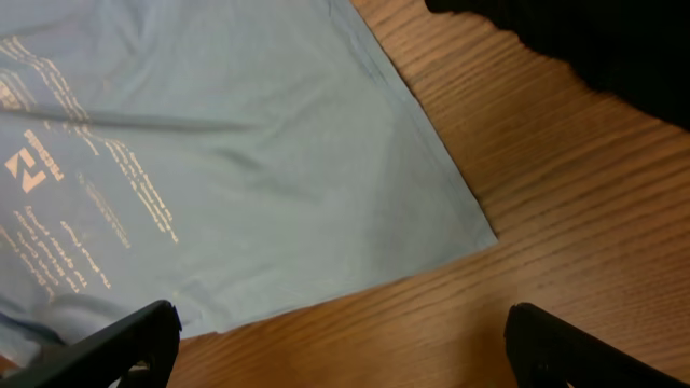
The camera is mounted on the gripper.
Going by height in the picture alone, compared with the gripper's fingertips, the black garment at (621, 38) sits higher.
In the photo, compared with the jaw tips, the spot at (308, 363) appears lower.
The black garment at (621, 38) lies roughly 20.3cm from the fingertips.
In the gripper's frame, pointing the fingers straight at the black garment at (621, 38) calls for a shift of 14.4cm right and 6.9cm up.
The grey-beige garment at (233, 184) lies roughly 22.8cm from the fingertips.
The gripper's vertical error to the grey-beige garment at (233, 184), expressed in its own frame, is 4.7cm down.
